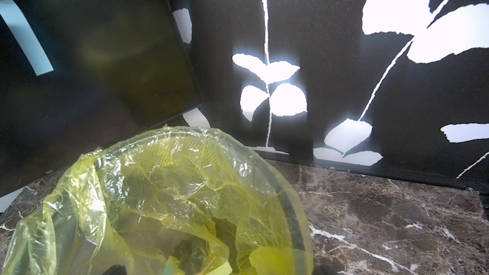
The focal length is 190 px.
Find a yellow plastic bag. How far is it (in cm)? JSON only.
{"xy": [178, 200], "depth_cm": 29.2}
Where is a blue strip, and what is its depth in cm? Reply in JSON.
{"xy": [4, 4], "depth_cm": 19.0}
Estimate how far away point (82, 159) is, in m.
0.210
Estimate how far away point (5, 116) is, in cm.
25.8
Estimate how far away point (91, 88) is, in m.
0.266
